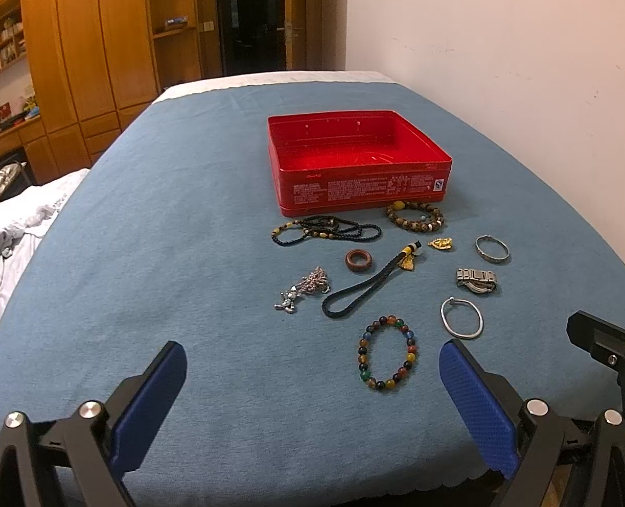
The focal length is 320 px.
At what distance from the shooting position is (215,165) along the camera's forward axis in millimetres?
519

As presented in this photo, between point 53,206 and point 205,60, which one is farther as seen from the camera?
point 205,60

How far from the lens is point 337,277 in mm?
325

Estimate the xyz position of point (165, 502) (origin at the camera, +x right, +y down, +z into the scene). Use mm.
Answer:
(-109, 185, 158)

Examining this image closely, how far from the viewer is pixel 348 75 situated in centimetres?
118.9

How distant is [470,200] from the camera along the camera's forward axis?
17.33 inches

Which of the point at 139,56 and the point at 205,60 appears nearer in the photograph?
the point at 139,56

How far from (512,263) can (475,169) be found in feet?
0.867

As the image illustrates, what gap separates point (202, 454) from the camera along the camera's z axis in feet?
0.627

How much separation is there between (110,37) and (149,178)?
198.2 cm

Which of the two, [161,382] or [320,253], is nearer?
[161,382]

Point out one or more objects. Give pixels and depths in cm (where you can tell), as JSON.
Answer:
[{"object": "blue tablecloth", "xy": [160, 263], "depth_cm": 34.0}, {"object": "brown bead bracelet", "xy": [415, 217]}, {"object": "silver ring bangle", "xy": [493, 248]}, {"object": "gold charm", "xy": [442, 243], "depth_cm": 35.8}, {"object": "silver chain", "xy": [305, 288]}, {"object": "white wall", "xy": [543, 58], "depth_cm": 46.0}]

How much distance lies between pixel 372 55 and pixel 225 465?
5.673 ft

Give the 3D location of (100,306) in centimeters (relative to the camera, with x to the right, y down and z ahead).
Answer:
(-23.6, 5.9, 28.8)

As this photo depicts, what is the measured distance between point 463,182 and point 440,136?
8.77 inches

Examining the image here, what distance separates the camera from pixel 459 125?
2.401 feet

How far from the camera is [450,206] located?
0.426m

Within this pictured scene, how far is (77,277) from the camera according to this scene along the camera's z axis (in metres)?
0.319
